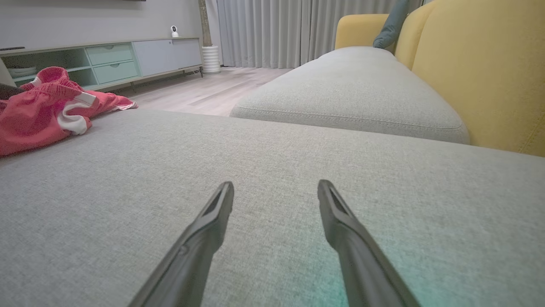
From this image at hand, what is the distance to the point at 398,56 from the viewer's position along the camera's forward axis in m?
1.564

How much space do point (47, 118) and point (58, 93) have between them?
1.38 inches

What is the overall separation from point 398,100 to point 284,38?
137.52 inches

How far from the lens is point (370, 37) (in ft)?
7.105

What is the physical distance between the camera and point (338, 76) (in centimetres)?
62.5

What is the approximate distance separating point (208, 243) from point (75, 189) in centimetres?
16.8

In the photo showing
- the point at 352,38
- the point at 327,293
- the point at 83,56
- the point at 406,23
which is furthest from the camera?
the point at 352,38

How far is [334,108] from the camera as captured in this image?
0.464m

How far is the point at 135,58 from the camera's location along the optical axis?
2.025 metres

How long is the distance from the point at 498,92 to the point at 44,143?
28.68 inches

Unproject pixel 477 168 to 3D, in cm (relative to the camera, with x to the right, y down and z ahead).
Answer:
(18.2, -0.2, 18.0)

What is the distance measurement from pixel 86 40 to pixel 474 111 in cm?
281.3

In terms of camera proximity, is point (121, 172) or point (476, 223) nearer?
point (476, 223)

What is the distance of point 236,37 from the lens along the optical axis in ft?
11.741

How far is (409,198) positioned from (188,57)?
3.152m

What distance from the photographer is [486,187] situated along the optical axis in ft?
0.505

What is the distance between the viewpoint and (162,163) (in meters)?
0.196

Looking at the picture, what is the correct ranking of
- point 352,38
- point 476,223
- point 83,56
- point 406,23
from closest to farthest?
point 476,223, point 406,23, point 83,56, point 352,38

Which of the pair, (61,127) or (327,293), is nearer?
(327,293)

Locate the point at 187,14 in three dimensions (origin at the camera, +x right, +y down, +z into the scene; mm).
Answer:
(-1200, -2194, 2887)

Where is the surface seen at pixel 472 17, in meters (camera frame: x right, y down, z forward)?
(0.544, -0.418, 0.533)

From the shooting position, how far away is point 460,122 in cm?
41.5
